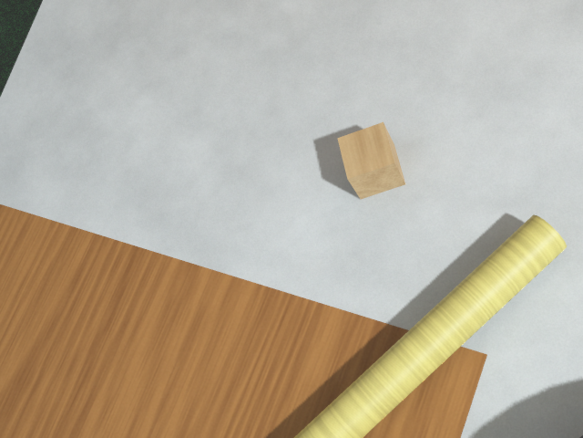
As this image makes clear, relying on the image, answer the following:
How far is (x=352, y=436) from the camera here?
0.43 metres

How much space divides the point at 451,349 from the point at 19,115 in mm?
394

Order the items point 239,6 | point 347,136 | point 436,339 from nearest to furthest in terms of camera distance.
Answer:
point 436,339, point 347,136, point 239,6

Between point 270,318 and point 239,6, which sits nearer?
point 270,318

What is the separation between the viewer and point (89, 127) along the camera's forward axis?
60.9cm

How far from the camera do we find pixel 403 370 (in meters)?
0.43

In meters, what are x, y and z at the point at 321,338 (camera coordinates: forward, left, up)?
(0.478, -0.017, -0.071)

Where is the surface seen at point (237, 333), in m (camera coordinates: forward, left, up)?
(0.499, 0.033, -0.070)

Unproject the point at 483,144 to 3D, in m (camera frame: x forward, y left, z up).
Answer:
(0.493, -0.116, 0.045)

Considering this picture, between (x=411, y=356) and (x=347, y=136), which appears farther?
(x=347, y=136)

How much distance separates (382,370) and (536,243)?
0.347ft

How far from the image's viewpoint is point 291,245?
511mm

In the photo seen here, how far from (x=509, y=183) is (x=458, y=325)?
0.10 metres

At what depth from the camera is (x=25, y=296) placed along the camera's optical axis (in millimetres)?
566

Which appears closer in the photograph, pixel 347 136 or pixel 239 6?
pixel 347 136

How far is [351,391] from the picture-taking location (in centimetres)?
43.5

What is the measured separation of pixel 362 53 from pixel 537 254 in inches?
7.70

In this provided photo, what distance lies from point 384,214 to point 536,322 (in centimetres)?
11.1

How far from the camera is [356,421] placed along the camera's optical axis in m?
0.43

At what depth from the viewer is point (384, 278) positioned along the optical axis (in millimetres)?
480

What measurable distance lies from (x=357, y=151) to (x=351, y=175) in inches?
0.62

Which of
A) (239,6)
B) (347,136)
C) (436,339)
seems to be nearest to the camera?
(436,339)

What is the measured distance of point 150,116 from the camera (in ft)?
1.95
